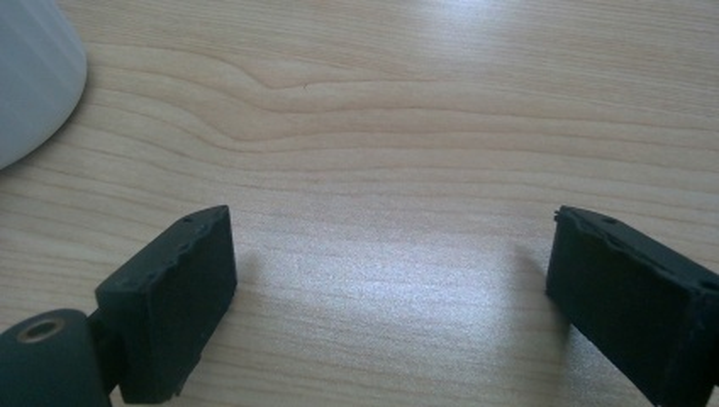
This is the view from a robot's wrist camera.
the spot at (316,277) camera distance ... 0.102 meters.
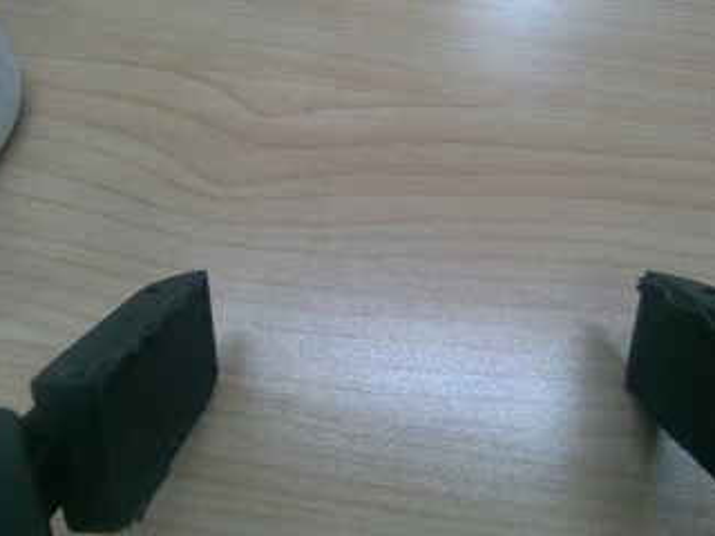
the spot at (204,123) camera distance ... 0.136 meters.
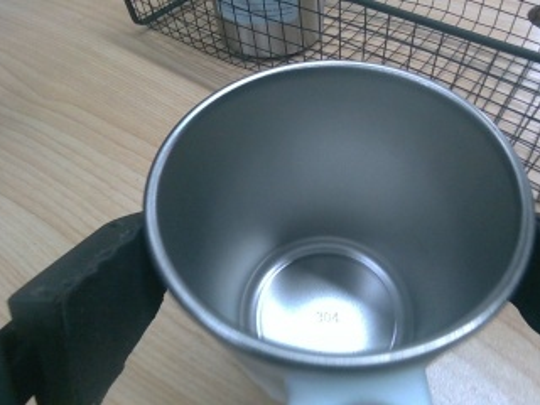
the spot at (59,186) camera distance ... 0.230 meters.
